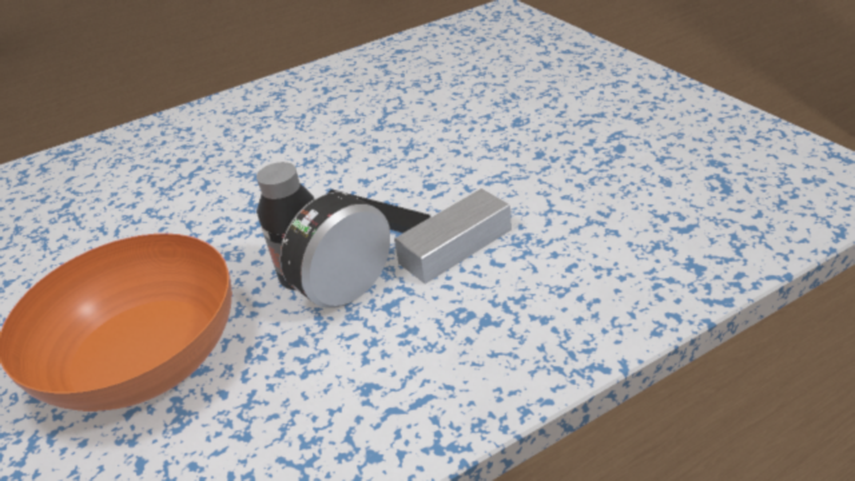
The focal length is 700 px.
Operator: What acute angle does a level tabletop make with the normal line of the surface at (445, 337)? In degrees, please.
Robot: 90°.
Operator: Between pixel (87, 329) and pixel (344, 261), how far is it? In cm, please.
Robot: 21.2cm.
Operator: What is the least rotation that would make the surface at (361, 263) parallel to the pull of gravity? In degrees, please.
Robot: 0°.
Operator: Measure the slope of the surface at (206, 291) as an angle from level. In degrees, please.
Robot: 47°.
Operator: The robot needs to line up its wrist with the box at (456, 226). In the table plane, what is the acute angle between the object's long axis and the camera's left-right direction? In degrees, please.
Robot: 39°.
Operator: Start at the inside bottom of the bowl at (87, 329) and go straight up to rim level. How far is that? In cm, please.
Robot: 4.8cm.
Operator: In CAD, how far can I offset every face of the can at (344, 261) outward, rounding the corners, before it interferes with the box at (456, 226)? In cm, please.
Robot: 0.7cm.
